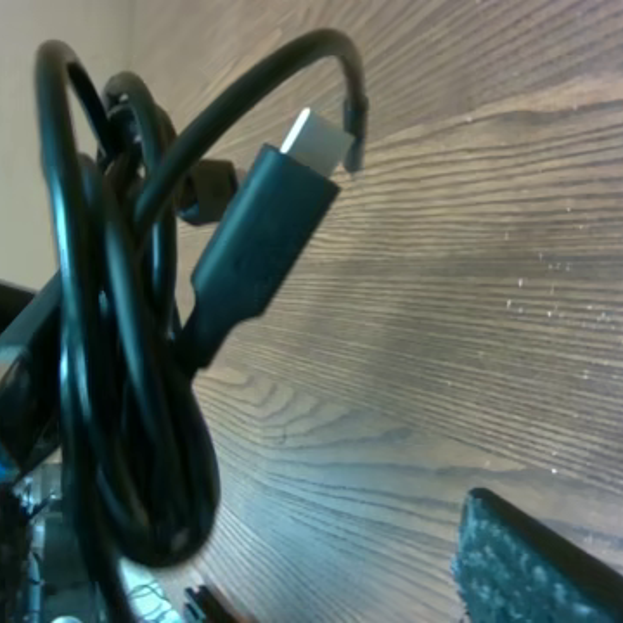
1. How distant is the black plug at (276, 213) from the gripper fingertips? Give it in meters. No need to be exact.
Roughly 0.05 metres.
